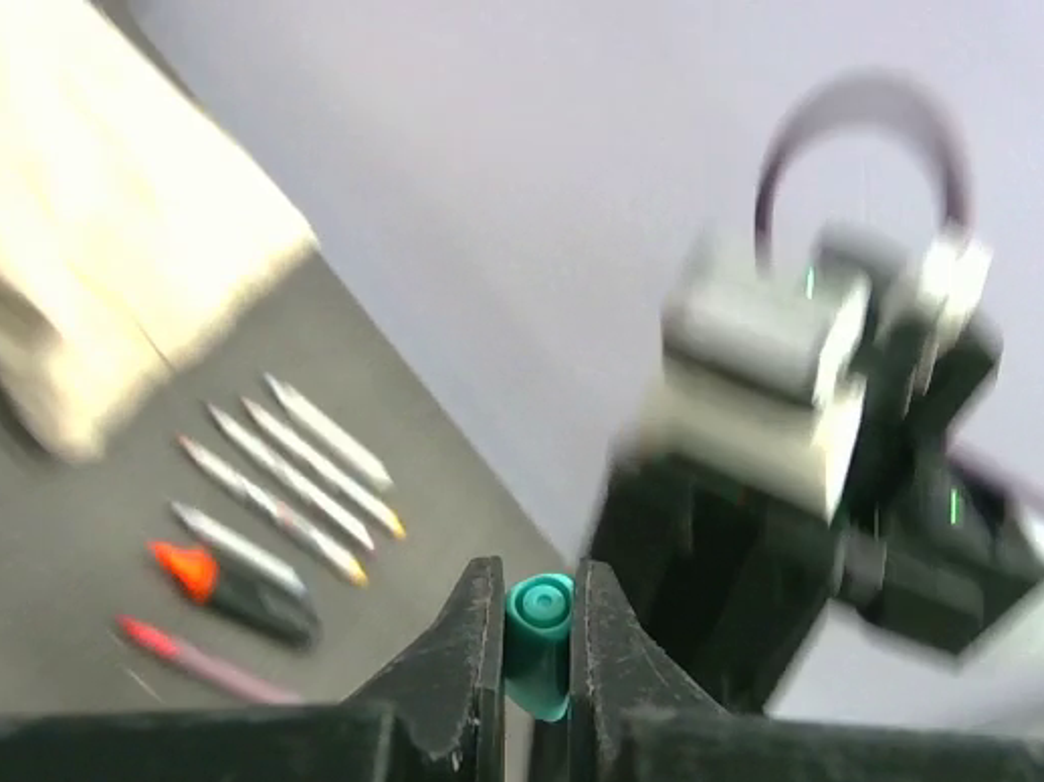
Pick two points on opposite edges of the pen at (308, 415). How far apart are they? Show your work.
True span ≈ 11.4 cm
Opposite edges: (264, 378), (391, 486)
Apparent span = √((391 - 264)² + (486 - 378)²) = 167 px
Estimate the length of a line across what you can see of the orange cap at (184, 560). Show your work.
True span ≈ 3.2 cm
Opposite edges: (168, 544), (213, 589)
Apparent span = √((213 - 168)² + (589 - 544)²) = 64 px
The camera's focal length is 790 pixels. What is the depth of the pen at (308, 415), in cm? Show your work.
Depth = focal length × true span / apparent span = 790 × 11.4 / 167 = 53.9 cm
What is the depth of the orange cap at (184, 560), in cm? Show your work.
Depth = focal length × true span / apparent span = 790 × 3.2 / 64 = 39.5 cm
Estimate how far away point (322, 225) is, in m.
0.703
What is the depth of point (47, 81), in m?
0.438
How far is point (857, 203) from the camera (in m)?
0.587
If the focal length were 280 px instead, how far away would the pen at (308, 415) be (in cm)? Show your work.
Depth = focal length × true span / apparent span = 280 × 11.4 / 167 = 19.1 cm
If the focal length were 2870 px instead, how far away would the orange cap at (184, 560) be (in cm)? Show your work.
Depth = focal length × true span / apparent span = 2870 × 3.2 / 64 = 143.5 cm
